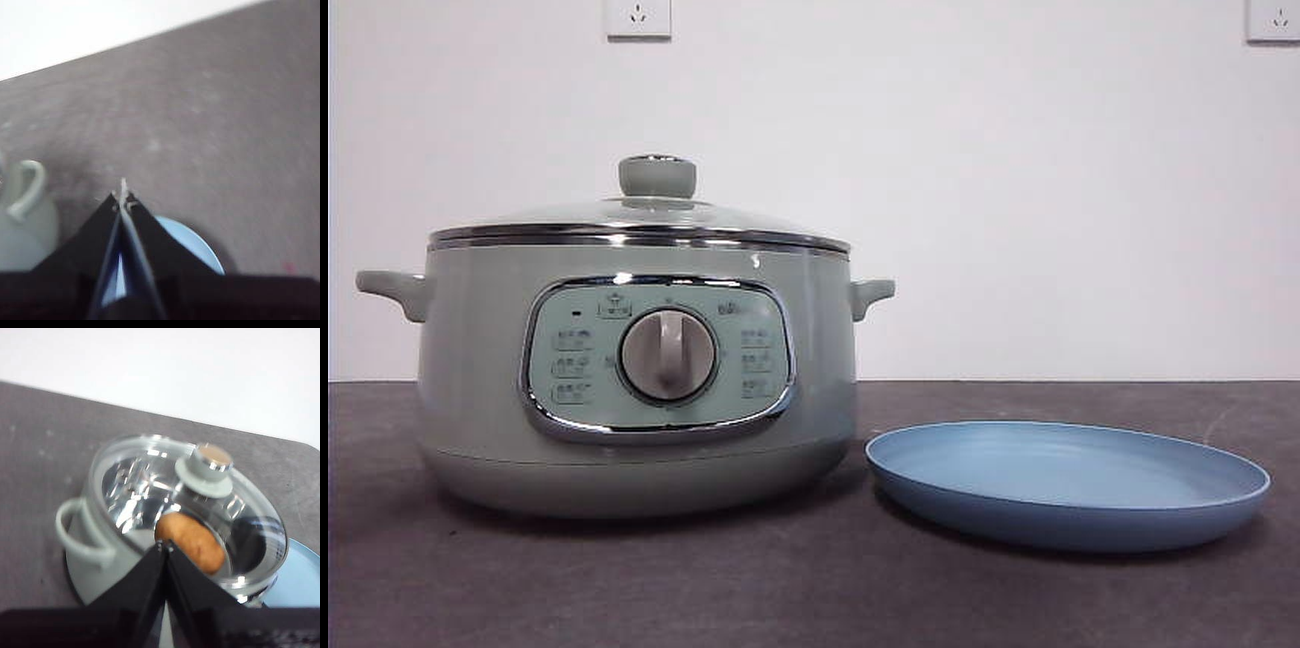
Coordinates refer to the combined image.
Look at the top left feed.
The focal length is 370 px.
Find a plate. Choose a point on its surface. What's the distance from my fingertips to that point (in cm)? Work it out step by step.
Where the fingertips would meet: pixel (121, 201), depth: about 13.4 cm
Plate: pixel (201, 249), depth: about 37.2 cm
Ahead = object depth - fingertip depth = 37.2 - 13.4 = 23.8 cm
Right of the fingertips: about 8.0 cm
Down from the fingertips: about 9.4 cm
Straight-line distance = sqrt(ahead^2 + right^2 + down^2) = sqrt(23.8^2 + 8.0^2 + 9.4^2) = 26.8 cm
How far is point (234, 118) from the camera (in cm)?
51.4
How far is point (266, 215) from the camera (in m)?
0.39
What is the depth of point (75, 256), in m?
0.09
